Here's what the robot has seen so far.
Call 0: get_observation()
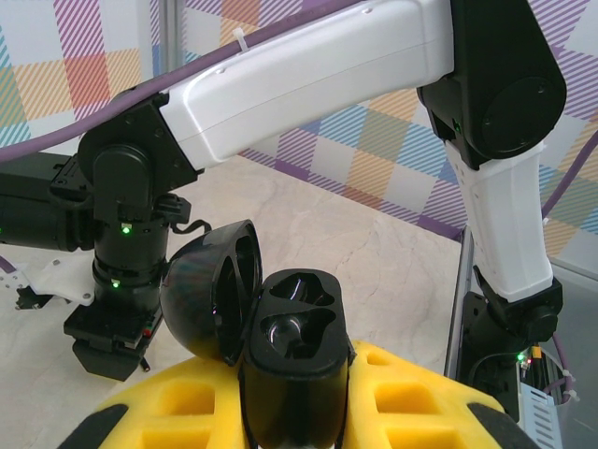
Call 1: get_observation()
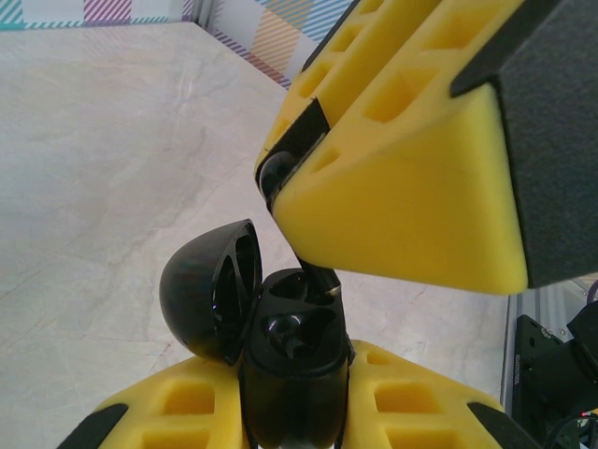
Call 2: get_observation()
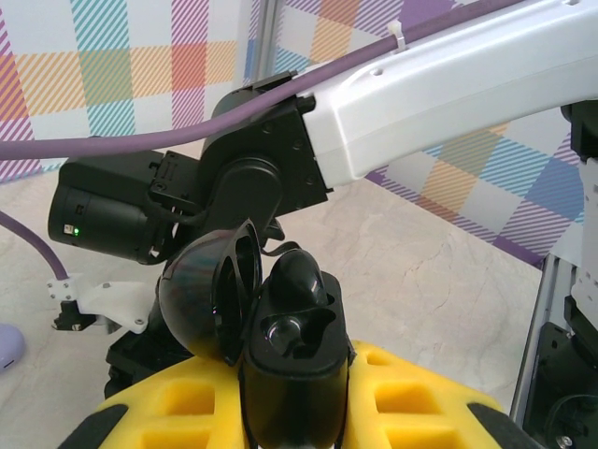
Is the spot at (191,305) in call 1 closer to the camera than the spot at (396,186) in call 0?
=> Yes.
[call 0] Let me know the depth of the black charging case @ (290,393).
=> Around 6.1 centimetres.
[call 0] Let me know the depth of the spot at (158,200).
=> Around 28.1 centimetres.
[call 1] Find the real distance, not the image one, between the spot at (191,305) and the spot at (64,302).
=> Around 25.4 centimetres.
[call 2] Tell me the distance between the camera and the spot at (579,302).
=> Around 36.9 centimetres.
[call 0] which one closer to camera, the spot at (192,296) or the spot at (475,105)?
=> The spot at (192,296).
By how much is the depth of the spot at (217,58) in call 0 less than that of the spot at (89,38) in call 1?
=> 27.8 centimetres.
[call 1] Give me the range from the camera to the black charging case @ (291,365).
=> Around 6.2 centimetres.
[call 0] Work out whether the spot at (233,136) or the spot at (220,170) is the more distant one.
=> The spot at (220,170).
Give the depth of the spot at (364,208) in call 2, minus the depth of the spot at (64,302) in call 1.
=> 41.7 centimetres.
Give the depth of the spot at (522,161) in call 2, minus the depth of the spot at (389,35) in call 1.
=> 58.3 centimetres.
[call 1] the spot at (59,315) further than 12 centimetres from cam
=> Yes.
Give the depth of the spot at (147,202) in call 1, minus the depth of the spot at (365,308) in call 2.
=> -12.7 centimetres.
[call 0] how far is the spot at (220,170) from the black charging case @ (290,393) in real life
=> Around 71.9 centimetres.
